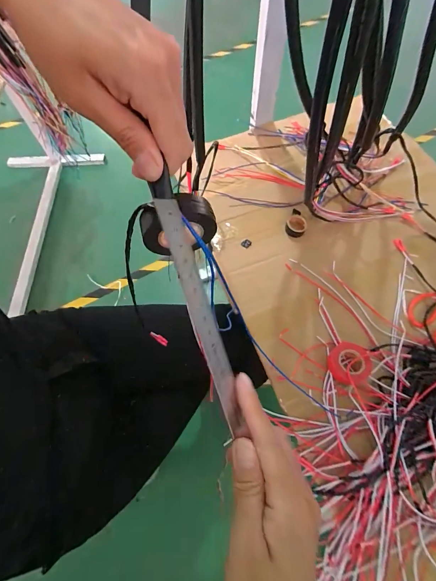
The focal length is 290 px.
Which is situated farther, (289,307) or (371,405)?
(289,307)

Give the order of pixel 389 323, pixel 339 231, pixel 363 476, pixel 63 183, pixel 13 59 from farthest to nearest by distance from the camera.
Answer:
pixel 63 183
pixel 13 59
pixel 339 231
pixel 389 323
pixel 363 476

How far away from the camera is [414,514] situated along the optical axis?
34.4cm

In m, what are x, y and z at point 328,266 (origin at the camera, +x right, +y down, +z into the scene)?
(0.191, -0.041, 0.493)

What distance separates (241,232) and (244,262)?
0.064 meters

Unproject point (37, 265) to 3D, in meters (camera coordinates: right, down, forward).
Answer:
(-0.746, -0.104, 1.182)

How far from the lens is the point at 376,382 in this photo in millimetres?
416

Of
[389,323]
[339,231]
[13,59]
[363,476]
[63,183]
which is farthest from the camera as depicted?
[63,183]

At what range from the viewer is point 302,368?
16.96 inches

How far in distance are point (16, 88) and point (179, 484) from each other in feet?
4.361

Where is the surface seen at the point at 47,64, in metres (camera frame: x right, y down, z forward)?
(-0.090, -0.120, 0.151)

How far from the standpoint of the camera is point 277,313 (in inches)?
18.16

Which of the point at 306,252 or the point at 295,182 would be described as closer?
the point at 306,252

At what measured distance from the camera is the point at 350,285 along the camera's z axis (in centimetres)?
48.2

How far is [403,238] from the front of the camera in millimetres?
508

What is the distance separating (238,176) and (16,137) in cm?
148.4

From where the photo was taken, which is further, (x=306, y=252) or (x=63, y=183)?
(x=63, y=183)

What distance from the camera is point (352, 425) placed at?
1.290 feet

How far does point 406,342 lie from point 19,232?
1482mm

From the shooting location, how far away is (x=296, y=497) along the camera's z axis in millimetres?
167

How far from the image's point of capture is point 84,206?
1338 mm

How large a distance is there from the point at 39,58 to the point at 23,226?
1385mm

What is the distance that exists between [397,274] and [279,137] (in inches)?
14.92
